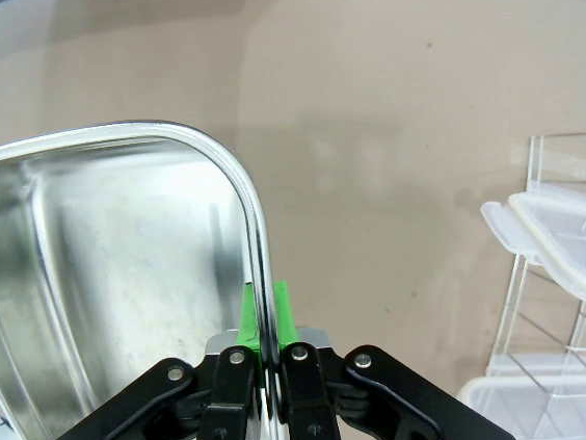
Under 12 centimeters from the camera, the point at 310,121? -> Nope
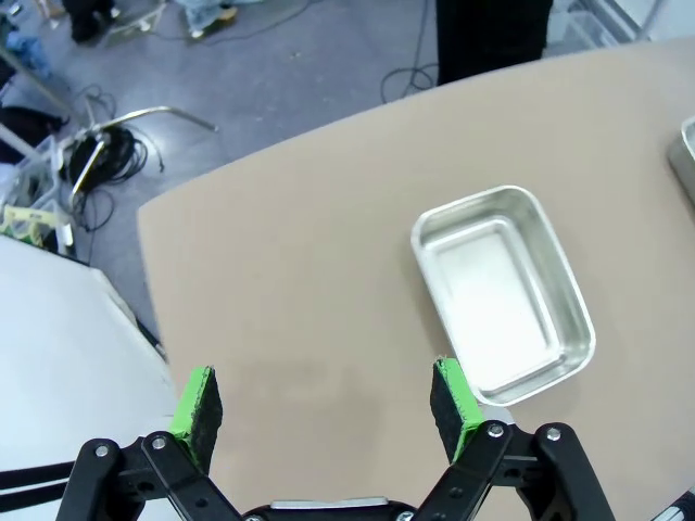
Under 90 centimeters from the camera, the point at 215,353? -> Yep
